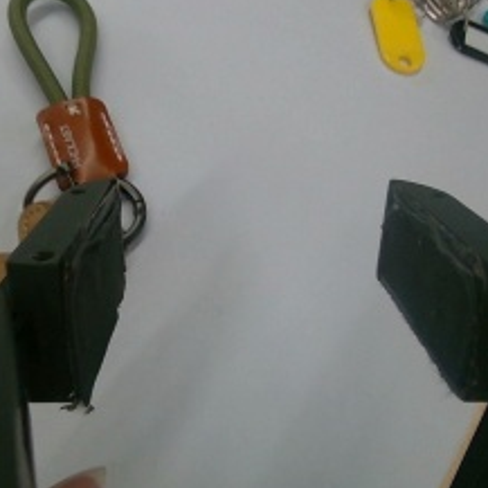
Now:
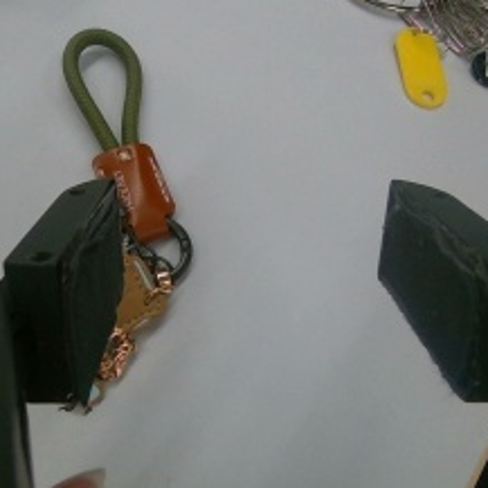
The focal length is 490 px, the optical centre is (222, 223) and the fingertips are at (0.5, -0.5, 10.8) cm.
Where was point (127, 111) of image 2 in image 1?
[78, 65]
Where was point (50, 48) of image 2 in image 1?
out of view
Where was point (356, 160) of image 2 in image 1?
[330, 129]
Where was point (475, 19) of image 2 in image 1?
out of view
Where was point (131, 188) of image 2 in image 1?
[80, 145]
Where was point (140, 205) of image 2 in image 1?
[90, 163]
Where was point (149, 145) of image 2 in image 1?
[102, 100]
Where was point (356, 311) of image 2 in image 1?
[347, 303]
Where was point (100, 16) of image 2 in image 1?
out of view
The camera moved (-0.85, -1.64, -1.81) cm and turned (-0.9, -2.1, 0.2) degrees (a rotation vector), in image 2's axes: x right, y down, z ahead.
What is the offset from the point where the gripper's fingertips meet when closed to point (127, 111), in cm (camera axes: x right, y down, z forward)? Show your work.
Match in image 1: (78, 65)
Lens distortion: small
With the camera's turn undone = (78, 65) rotated by (0.9, 2.1, -0.2) degrees = (96, 59)
Shift in y = 59 − 111 = -52 px
Pixels from centre = 59 − 223 = -164 px
Depth = (focal length × move down − pixels from centre × move ahead) / shift = (490 × (-1.64) − (-164) × (-1.81)) / (-52) = (-803.6 − 296.84) / (-52) = -1100.44 / (-52) = 21.2 cm
Right of the camera = (x − centre x) × depth / focal length = (127 − 222) × 21.2 / 490 = -4.1 cm
Down from the camera = (y − centre y) × depth / focal length = (111 − 223) × 21.2 / 490 = -4.8 cm
From the fingertips = (right, down, depth) − fingertips = (-4.1, -4.8, 21.2) − (0.5, -0.5, 10.8) = (-4.6, -4.3, 10.4) cm
Between the fingers? no
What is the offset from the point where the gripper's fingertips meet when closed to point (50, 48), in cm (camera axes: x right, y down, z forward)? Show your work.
Match in image 1: out of view, so can't triangulate
Estimated depth ≈ 22.5 cm
Right of the camera = (x − centre x) × depth / focal length = (50 − 222) × 22.5 / 490 = -7.9 cm
Down from the camera = (y − centre y) × depth / focal length = (48 − 223) × 22.5 / 490 = -8.0 cm
From the fingertips = (right, down, depth) − fingertips = (-7.9, -8.0, 22.5) − (0.5, -0.5, 10.8) = (-8.4, -7.5, 11.7) cm
Between the fingers? no
